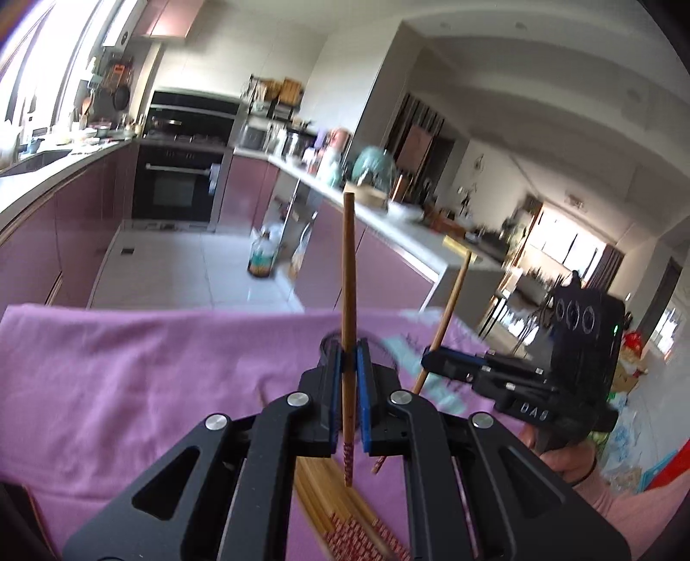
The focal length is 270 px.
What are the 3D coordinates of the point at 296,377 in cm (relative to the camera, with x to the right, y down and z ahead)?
(-6.7, 13.3, 33.4)

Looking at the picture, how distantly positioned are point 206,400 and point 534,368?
34.2 centimetres

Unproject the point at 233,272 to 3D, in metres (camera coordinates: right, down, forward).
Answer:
(-0.820, -0.047, 1.813)

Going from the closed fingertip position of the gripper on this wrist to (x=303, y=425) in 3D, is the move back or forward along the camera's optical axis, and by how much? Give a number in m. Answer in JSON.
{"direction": "back", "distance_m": 0.054}

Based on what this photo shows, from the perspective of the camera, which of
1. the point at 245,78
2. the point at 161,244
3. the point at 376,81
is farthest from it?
the point at 245,78

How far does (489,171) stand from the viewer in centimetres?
445.7

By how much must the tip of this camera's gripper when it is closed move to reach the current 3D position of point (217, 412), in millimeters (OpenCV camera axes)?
(-143, 113, 111)

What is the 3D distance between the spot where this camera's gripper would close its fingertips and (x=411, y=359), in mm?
364

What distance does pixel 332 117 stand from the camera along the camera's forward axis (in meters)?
1.89

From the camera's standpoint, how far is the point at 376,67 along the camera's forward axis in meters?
1.46

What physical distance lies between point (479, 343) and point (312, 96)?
2.61 meters

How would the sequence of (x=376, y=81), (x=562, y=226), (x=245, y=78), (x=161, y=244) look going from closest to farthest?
1. (x=376, y=81)
2. (x=161, y=244)
3. (x=245, y=78)
4. (x=562, y=226)

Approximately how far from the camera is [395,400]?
83mm

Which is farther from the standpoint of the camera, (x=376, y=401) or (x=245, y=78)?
(x=245, y=78)

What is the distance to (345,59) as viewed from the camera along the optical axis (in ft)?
5.74

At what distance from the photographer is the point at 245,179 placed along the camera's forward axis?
6.787ft

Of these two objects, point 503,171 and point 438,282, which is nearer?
point 438,282

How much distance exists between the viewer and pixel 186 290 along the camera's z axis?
1.44 meters

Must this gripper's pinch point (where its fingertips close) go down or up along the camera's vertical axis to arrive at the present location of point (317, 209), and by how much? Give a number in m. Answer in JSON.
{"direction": "up", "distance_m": 0.445}

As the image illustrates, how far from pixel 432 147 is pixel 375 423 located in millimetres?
4564

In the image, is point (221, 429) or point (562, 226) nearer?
point (221, 429)

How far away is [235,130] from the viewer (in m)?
2.11

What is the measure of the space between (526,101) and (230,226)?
298.8 centimetres

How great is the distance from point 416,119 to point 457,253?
3279 mm

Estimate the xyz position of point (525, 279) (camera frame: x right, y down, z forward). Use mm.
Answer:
(3343, 17, 4145)

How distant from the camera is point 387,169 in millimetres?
1643

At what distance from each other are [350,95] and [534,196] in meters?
5.04
